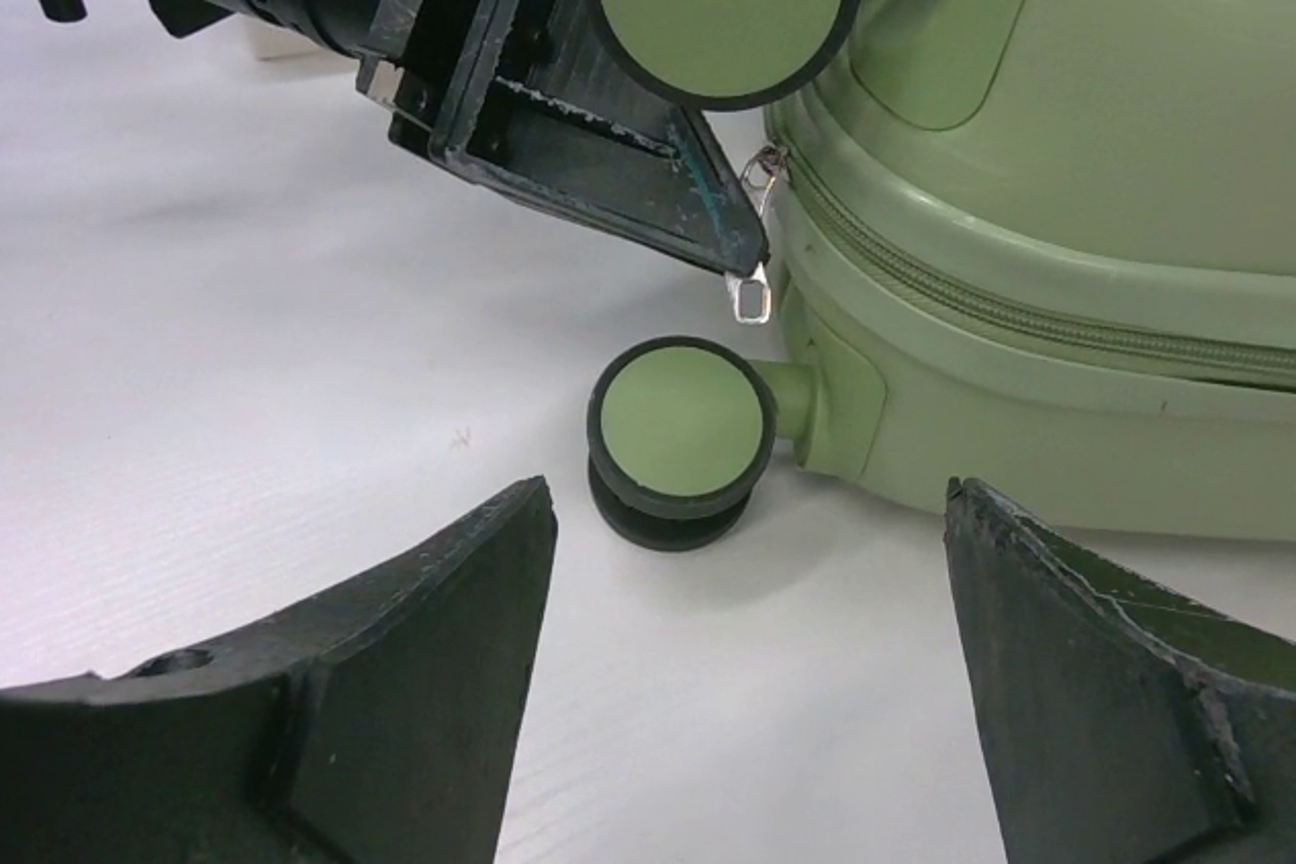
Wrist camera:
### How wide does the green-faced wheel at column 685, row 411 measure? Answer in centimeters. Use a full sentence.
The width of the green-faced wheel at column 685, row 411 is 5.1 centimetres.

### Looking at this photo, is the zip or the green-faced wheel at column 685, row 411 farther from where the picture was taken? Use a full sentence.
In this photo, of the zip and the green-faced wheel at column 685, row 411, the more distant one is the green-faced wheel.

